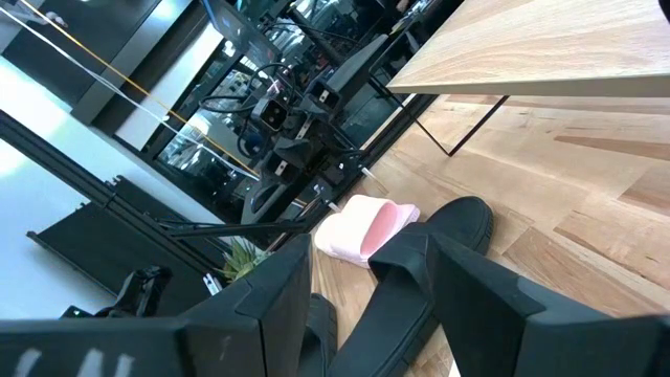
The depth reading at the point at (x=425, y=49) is 44.9 centimeters.
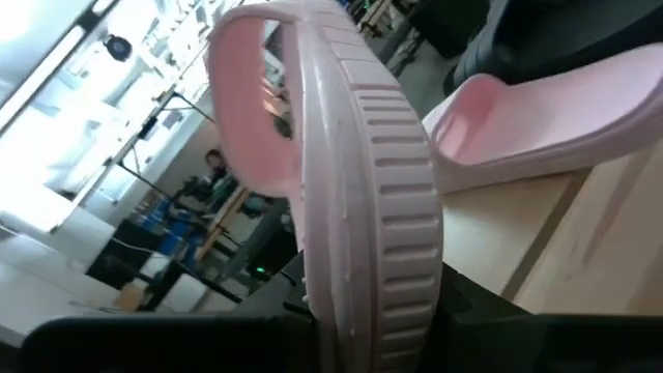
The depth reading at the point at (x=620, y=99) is 19.4 centimeters.
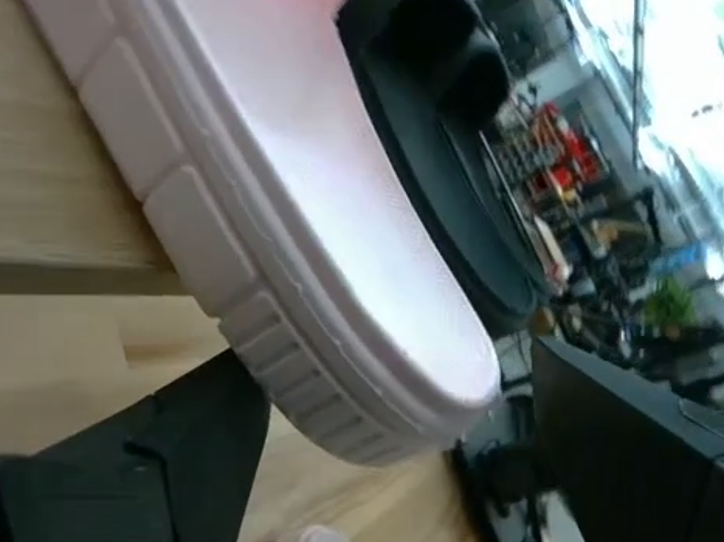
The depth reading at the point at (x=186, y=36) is 8.2 centimeters.
